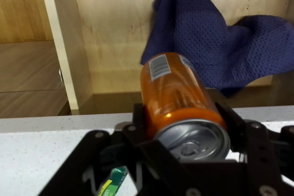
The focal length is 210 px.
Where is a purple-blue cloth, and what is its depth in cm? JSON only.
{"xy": [205, 39], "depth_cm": 30.8}
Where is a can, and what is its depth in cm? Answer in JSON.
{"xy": [175, 79], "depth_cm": 16.3}
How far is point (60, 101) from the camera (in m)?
0.416
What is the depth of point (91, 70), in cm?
40.0
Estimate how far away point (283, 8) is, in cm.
34.2
